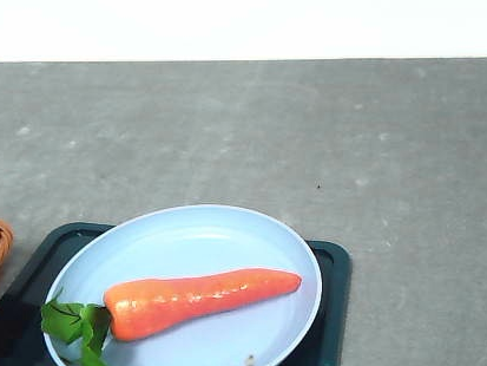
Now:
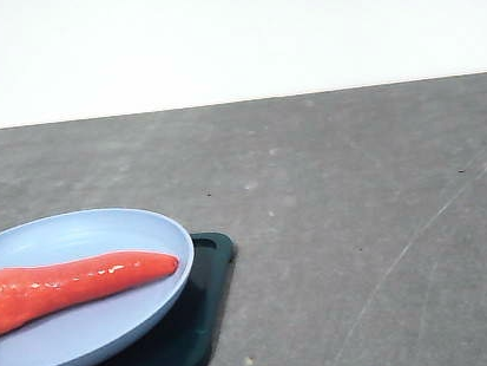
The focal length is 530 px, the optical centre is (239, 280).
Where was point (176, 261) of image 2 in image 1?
[299, 280]
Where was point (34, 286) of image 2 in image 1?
[175, 299]
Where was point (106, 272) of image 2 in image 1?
[238, 289]
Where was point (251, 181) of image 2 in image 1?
[362, 175]
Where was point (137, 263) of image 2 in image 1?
[265, 282]
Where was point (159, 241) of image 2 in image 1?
[281, 252]
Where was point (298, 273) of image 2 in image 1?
[416, 303]
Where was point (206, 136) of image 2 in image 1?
[311, 105]
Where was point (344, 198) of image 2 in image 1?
[461, 214]
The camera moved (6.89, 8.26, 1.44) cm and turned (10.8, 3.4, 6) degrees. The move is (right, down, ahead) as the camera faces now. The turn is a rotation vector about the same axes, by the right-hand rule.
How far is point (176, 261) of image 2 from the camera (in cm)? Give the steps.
In image 1: (299, 280)
Lens distortion: small
With the camera's turn undone = (299, 280) rotated by (-10.8, -3.4, -6) degrees = (273, 376)
Parallax in y = 376 - 261 = 115 px
Pixels from centre = 376 - 280 = 96 px
Depth = (focal length * move down - pixels from centre * move ahead) / parallax = (530 * 8.26 - 96 * 1.44) / 115 = (4377.8 - 138.24) / 115 = 4239.56 / 115 = 36.9 cm
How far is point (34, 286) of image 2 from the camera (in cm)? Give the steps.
In image 1: (175, 299)
Lens distortion: small
With the camera's turn undone = (175, 299) rotated by (-10.8, -3.4, -6) degrees = (148, 410)
Parallax in y = 410 - 286 = 124 px
Pixels from centre = 410 - 280 = 130 px
Depth = (focal length * move down - pixels from centre * move ahead) / parallax = (530 * 8.26 - 130 * 1.44) / 124 = (4377.8 - 187.2) / 124 = 4190.6 / 124 = 33.8 cm
